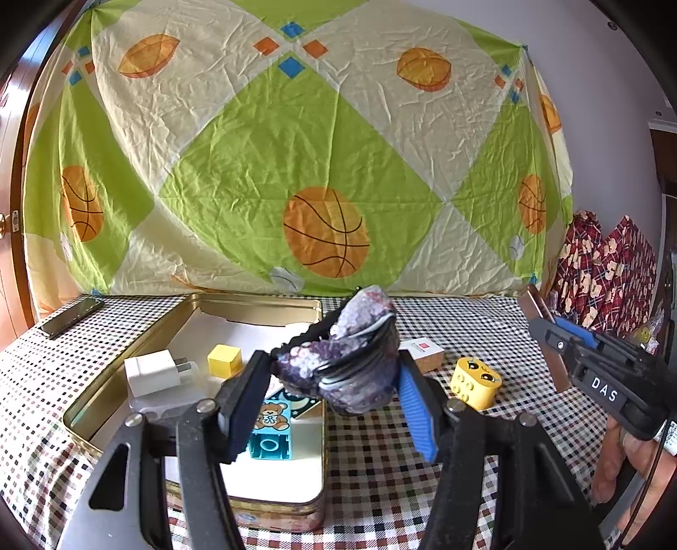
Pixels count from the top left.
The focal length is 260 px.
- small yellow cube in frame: Yes
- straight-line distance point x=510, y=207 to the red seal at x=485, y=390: Can't see any red seal
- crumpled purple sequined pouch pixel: x=343, y=360
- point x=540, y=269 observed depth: 539 mm
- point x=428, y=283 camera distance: 515 mm
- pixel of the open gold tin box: x=202, y=305
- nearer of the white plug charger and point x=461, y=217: The white plug charger
